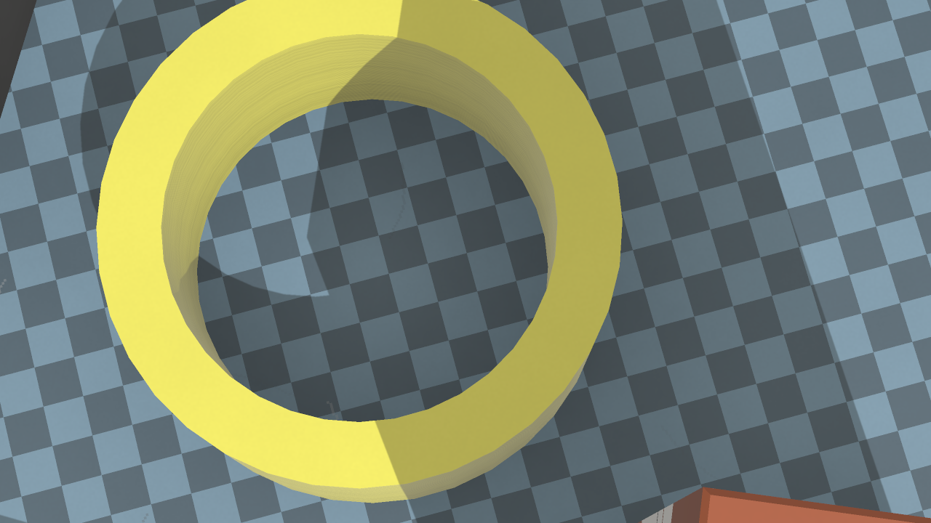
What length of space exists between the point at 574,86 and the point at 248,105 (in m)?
0.069

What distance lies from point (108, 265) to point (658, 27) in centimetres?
13.6

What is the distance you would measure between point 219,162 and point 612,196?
8.9cm

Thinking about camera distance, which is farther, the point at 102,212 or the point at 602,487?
the point at 602,487

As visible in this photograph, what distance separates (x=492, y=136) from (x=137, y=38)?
8.3cm

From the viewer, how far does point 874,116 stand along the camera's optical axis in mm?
418

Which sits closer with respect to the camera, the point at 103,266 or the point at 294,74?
the point at 103,266

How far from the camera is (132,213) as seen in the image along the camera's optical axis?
1.198 feet

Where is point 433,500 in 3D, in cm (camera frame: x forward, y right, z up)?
(40.3, -0.7, -5.1)

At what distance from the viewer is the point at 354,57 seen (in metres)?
0.387

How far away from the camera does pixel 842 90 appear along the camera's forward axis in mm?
419

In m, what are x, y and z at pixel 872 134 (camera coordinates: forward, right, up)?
(0.417, 0.089, 0.028)

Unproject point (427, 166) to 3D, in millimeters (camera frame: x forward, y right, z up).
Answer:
(416, -8, 21)

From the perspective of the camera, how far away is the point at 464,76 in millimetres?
380

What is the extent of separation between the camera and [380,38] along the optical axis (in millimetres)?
373

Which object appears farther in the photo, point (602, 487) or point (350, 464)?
point (602, 487)

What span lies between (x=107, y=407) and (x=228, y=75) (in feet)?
0.271

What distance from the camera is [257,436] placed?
357mm

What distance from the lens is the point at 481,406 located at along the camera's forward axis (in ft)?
1.175

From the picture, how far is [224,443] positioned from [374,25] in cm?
8.6

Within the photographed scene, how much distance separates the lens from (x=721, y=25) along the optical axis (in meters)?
0.422
